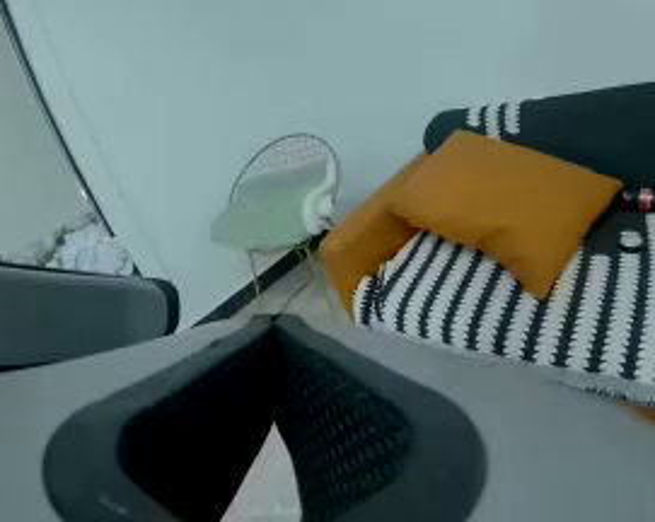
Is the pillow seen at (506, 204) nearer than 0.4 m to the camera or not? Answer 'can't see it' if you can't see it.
no

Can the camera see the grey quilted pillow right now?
no

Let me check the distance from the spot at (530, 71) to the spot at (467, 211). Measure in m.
Estimated: 0.494 m.

